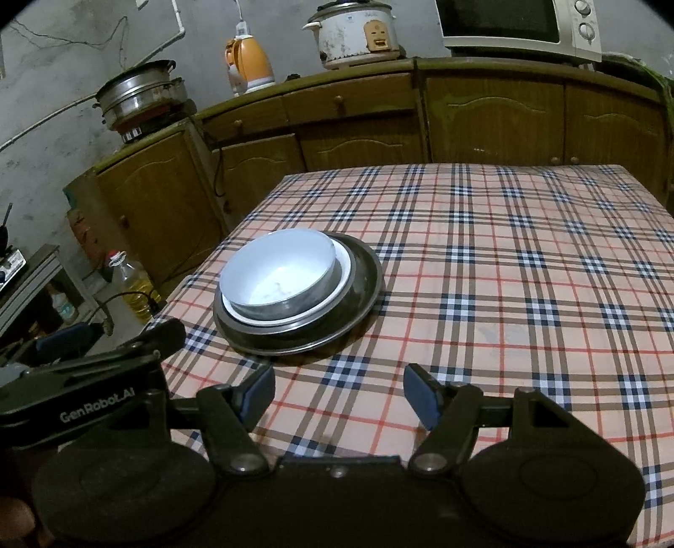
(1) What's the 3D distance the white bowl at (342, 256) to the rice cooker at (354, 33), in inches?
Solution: The direct distance between the white bowl at (342, 256) and the rice cooker at (354, 33) works out to 32.0 inches.
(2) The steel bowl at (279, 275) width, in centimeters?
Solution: The width of the steel bowl at (279, 275) is 12.2 centimeters.
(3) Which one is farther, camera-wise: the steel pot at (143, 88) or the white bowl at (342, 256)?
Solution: From the camera's viewpoint, the farther of the steel pot at (143, 88) and the white bowl at (342, 256) is the steel pot.
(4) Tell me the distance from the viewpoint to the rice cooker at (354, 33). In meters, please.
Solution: Relative to the camera, the rice cooker at (354, 33) sits at a depth of 0.688 meters.
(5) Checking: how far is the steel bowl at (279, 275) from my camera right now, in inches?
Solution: The steel bowl at (279, 275) appears at a camera distance of 14.8 inches.
